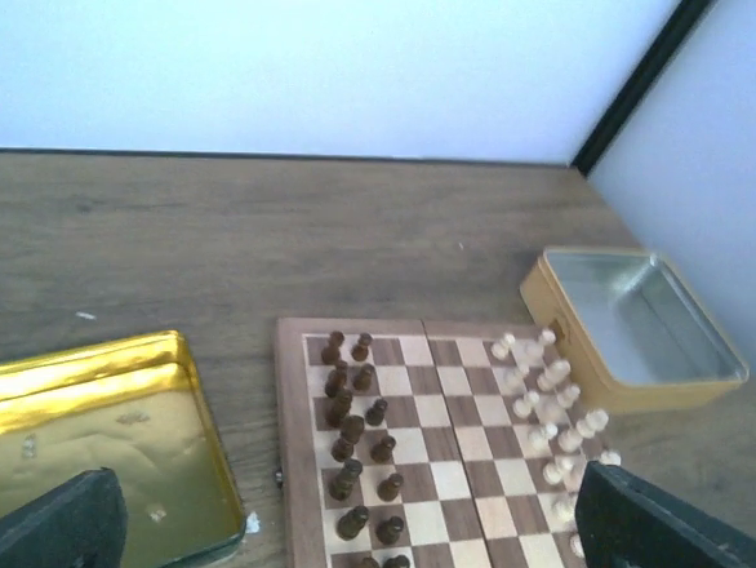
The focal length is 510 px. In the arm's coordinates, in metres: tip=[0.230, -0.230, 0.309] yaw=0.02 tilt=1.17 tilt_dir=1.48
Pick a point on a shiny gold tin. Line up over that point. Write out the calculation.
Shiny gold tin: at (17, 426)
Going straight down, the gripper lands: below the image
Offset right in the image ≈ -0.184 m
Offset up in the image ≈ 0.148 m
Image right, in the arm's axes = (cos(yaw), sin(yaw)) = (cos(0.02), sin(0.02)) = (1.000, 0.020)
Image up, in the arm's axes = (-sin(yaw), cos(yaw)) = (-0.020, 1.000)
Move = offset right × image right + offset up × image up = -0.184 × (1.000, 0.020) + 0.148 × (-0.020, 1.000) = (-0.187, 0.144) m
Goal = tip + move = (0.230, -0.230) + (-0.187, 0.144) = (0.043, -0.086) m
Length of the move = √((-0.187)² + 0.144²) = 0.236 m
Lined up before the move (within 0.02 m)? 0.236 ≥ 0.02, so no
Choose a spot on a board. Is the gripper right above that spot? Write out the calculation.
Board: at (485, 541)
Going straight down, the gripper lands: below the image
Offset right in the image ≈ 0.170 m
Offset up in the image ≈ 0.083 m
Image right, in the arm's axes = (cos(yaw), sin(yaw)) = (cos(0.02), sin(0.02)) = (1.000, 0.020)
Image up, in the arm's axes = (-sin(yaw), cos(yaw)) = (-0.020, 1.000)
Move = offset right × image right + offset up × image up = 0.170 × (1.000, 0.020) + 0.083 × (-0.020, 1.000) = (0.168, 0.086) m
Goal = tip + move = (0.230, -0.230) + (0.168, 0.086) = (0.398, -0.144) m
Length of the move = √(0.168² + 0.086²) = 0.189 m
Lined up (within 0.02 m)? 0.189 ≥ 0.02, so no
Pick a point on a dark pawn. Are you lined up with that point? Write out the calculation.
Dark pawn: at (390, 529)
Going straight down, the gripper lands: below the image
Offset right in the image ≈ 0.089 m
Offset up in the image ≈ 0.079 m
Image right, in the arm's axes = (cos(yaw), sin(yaw)) = (cos(0.02), sin(0.02)) = (1.000, 0.020)
Image up, in the arm's axes = (-sin(yaw), cos(yaw)) = (-0.020, 1.000)
Move = offset right × image right + offset up × image up = 0.089 × (1.000, 0.020) + 0.079 × (-0.020, 1.000) = (0.087, 0.081) m
Goal = tip + move = (0.230, -0.230) + (0.087, 0.081) = (0.317, -0.149) m
Length of the move = √(0.087² + 0.081²) = 0.119 m
Lined up (within 0.02 m)? 0.119 ≥ 0.02, so no
